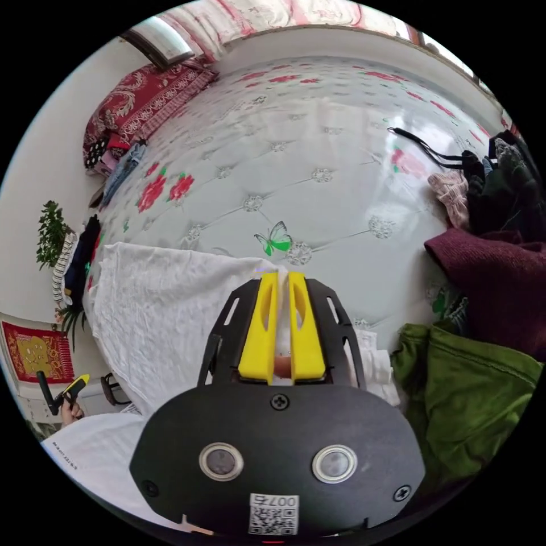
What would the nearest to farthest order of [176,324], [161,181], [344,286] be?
[344,286] → [176,324] → [161,181]

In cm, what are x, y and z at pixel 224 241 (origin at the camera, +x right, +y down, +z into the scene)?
(-9.1, -6.9, 28.4)

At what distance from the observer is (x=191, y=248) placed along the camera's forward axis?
0.305 meters

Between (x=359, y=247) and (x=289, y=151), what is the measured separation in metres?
0.269

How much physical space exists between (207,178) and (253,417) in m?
0.461

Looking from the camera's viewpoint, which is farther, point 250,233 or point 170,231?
point 170,231

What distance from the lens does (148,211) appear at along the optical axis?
1.337 feet

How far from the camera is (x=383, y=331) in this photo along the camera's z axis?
0.617 ft

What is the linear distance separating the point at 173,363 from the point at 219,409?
0.310 meters

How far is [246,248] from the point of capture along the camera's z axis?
0.267m

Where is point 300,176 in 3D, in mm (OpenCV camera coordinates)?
(53, -199, 272)

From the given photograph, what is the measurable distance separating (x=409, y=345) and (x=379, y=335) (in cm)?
4.6

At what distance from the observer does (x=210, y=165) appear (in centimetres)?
35.9

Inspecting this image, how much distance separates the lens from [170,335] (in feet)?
0.885

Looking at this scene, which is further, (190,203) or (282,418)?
(190,203)

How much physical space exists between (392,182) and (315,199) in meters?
0.164

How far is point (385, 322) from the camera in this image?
0.189m

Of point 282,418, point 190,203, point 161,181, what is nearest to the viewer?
point 282,418

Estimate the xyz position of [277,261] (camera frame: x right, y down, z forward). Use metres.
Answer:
(0.007, -0.026, 0.245)

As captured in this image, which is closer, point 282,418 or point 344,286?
point 282,418

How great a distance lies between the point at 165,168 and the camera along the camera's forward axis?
45.0 cm

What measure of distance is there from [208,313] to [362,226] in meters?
0.291

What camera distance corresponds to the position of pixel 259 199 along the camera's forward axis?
0.933 ft
